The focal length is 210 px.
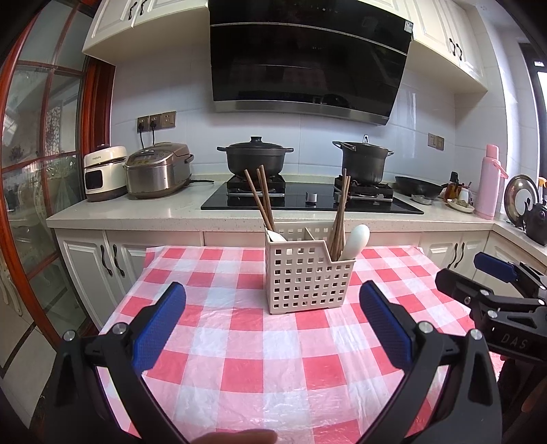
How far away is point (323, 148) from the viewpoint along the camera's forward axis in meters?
1.078

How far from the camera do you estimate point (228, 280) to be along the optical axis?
1.483 feet

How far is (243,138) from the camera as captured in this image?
1042 millimetres

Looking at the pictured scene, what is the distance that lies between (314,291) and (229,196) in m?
0.504

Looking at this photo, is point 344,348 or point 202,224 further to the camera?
point 202,224

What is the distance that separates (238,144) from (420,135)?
46.39 inches

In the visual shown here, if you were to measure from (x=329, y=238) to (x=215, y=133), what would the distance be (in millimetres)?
907

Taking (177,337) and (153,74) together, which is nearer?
(177,337)

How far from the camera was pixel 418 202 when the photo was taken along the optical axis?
844 mm

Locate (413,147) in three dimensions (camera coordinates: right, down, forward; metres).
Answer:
(0.912, -0.500, 1.075)

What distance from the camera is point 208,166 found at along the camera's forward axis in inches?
42.66

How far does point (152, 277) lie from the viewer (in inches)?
17.24

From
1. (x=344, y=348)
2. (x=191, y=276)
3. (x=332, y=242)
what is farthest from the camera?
(x=191, y=276)

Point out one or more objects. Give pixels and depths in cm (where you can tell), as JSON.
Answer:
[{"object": "counter", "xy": [136, 213], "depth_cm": 58.2}, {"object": "cream perforated utensil basket", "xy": [309, 273], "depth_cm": 32.9}, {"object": "white spoon", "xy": [275, 235], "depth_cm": 32.9}, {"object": "cooktop", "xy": [307, 199], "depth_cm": 67.2}, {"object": "red-and-white checked tablecloth", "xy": [260, 358], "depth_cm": 26.5}, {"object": "pink flask", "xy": [490, 186]}]

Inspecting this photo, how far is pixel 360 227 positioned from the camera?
0.320 m

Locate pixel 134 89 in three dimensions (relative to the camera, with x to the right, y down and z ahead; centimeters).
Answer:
(-82.6, -81.3, 86.7)

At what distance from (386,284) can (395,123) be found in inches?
42.33

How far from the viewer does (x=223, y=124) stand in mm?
1004
